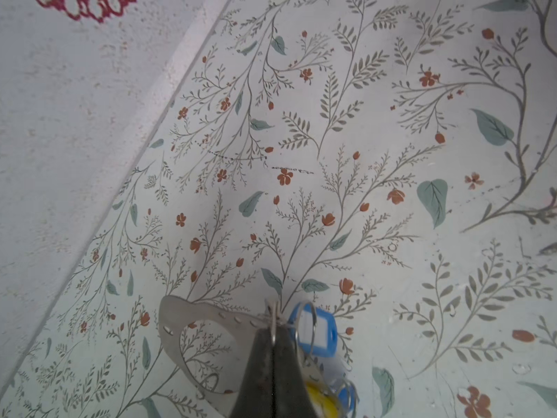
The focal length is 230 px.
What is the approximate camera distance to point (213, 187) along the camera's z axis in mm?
274

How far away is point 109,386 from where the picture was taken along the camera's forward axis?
0.28 m

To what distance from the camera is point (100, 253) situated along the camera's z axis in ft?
1.12

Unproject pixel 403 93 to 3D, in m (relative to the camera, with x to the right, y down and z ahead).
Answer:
(0.107, -0.093, 0.203)

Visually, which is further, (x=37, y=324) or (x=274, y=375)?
(x=37, y=324)

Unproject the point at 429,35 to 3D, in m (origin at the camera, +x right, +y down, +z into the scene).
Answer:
(0.129, -0.140, 0.204)

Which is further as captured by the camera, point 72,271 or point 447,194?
point 72,271

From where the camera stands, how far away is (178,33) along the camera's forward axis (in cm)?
35.3

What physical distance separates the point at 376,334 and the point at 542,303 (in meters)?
0.10

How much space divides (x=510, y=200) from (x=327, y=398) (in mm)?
178

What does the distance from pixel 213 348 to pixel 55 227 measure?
32.9 centimetres

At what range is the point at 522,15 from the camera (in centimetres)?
17.8

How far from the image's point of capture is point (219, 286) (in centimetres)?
24.1

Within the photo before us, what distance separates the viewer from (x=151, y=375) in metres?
0.25

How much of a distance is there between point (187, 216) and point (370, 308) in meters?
0.22

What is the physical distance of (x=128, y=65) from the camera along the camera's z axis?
327 mm

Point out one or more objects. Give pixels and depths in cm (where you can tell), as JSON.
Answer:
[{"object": "blue tag", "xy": [313, 328], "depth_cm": 18.9}, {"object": "flat grey keyring", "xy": [174, 328]}, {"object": "yellow tag", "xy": [322, 401]}]

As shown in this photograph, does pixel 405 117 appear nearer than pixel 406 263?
No
